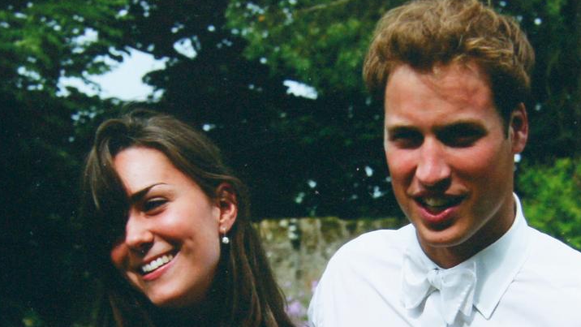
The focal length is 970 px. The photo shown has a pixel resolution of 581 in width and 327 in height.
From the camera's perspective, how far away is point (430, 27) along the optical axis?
2.25 meters

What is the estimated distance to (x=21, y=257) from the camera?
8562mm

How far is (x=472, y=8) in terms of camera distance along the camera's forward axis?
2.31 meters

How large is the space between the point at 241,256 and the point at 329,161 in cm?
691

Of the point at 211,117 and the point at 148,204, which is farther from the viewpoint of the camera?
the point at 211,117

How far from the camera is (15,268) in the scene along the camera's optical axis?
28.1 feet

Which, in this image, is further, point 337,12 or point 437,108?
point 337,12

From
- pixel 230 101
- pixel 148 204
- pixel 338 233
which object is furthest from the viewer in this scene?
pixel 230 101

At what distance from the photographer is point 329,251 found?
304 inches

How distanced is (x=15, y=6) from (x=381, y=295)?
278 inches

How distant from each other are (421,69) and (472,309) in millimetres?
594

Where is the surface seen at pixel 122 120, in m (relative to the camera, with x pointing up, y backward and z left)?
(0.12, -2.86, 0.48)

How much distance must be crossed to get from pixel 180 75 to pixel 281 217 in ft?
7.76

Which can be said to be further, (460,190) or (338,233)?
(338,233)

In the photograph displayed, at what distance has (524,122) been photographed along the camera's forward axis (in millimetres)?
2407

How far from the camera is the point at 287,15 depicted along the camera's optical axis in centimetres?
909

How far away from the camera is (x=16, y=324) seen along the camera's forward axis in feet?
27.5

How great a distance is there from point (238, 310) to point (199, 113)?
7.48 m

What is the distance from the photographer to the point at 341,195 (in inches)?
367

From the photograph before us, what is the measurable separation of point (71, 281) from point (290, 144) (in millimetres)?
2691

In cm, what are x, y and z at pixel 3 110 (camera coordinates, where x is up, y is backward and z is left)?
(45, -856, 246)

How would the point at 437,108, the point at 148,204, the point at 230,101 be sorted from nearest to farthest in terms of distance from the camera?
1. the point at 437,108
2. the point at 148,204
3. the point at 230,101

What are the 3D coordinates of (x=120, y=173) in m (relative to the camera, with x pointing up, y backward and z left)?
(-0.03, -2.81, 0.48)
